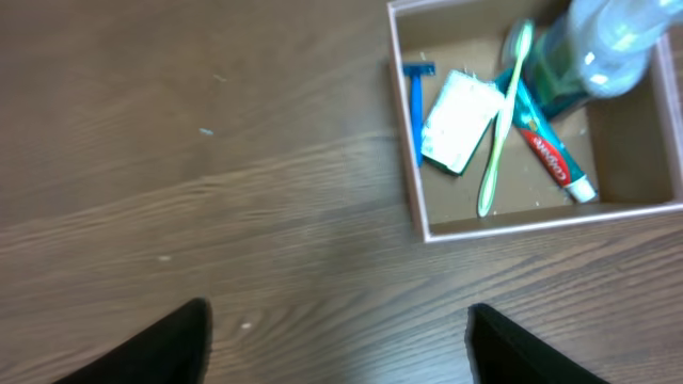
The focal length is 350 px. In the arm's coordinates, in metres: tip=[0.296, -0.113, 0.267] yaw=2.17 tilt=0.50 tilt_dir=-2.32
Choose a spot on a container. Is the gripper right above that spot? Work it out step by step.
Container: pixel (620, 134)
Spot straight below the gripper: (371, 232)
Gap right in the image ≈ 0.214 m
Gap up in the image ≈ 0.092 m
Image right, in the arm's axes = (cos(yaw), sin(yaw)) = (cos(2.17), sin(2.17)) = (-0.564, 0.826)
Image up, in the arm's axes = (-sin(yaw), cos(yaw)) = (-0.826, -0.564)
Move = gap right × image right + gap up × image up = 0.214 × (-0.564, 0.826) + 0.092 × (-0.826, -0.564) = (-0.197, 0.125) m
Target = tip + move = (0.296, -0.113) + (-0.197, 0.125) = (0.099, 0.012) m
Length of the move = √((-0.197)² + 0.125²) = 0.233 m
Lined up (within 0.02 m)? 0.233 ≥ 0.02, so no
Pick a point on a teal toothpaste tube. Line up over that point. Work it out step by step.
Teal toothpaste tube: pixel (529, 122)
Spot straight below the gripper: (371, 232)
Gap right in the image ≈ 0.152 m
Gap up in the image ≈ 0.111 m
Image right, in the arm's axes = (cos(yaw), sin(yaw)) = (cos(2.17), sin(2.17)) = (-0.564, 0.826)
Image up, in the arm's axes = (-sin(yaw), cos(yaw)) = (-0.826, -0.564)
Move = gap right × image right + gap up × image up = 0.152 × (-0.564, 0.826) + 0.111 × (-0.826, -0.564) = (-0.177, 0.063) m
Target = tip + move = (0.296, -0.113) + (-0.177, 0.063) = (0.119, -0.050) m
Length of the move = √((-0.177)² + 0.063²) = 0.188 m
Already lined up (within 0.02 m)? 0.188 ≥ 0.02, so no
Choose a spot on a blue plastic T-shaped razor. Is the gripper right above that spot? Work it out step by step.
Blue plastic T-shaped razor: pixel (416, 69)
Spot straight below the gripper: (371, 232)
Gap right in the image ≈ 0.046 m
Gap up in the image ≈ 0.170 m
Image right, in the arm's axes = (cos(yaw), sin(yaw)) = (cos(2.17), sin(2.17)) = (-0.564, 0.826)
Image up, in the arm's axes = (-sin(yaw), cos(yaw)) = (-0.826, -0.564)
Move = gap right × image right + gap up × image up = 0.046 × (-0.564, 0.826) + 0.170 × (-0.826, -0.564) = (-0.166, -0.058) m
Target = tip + move = (0.296, -0.113) + (-0.166, -0.058) = (0.130, -0.171) m
Length of the move = √((-0.166)² + (-0.058)²) = 0.176 m
Lined up (within 0.02 m)? 0.176 ≥ 0.02, so no
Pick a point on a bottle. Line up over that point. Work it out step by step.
Bottle: pixel (589, 57)
Spot straight below the gripper: (371, 232)
Gap right in the image ≈ 0.157 m
Gap up in the image ≈ 0.136 m
Image right, in the arm's axes = (cos(yaw), sin(yaw)) = (cos(2.17), sin(2.17)) = (-0.564, 0.826)
Image up, in the arm's axes = (-sin(yaw), cos(yaw)) = (-0.826, -0.564)
Move = gap right × image right + gap up × image up = 0.157 × (-0.564, 0.826) + 0.136 × (-0.826, -0.564) = (-0.201, 0.053) m
Target = tip + move = (0.296, -0.113) + (-0.201, 0.053) = (0.095, -0.060) m
Length of the move = √((-0.201)² + 0.053²) = 0.208 m
Already lined up (within 0.02 m)? 0.208 ≥ 0.02, so no
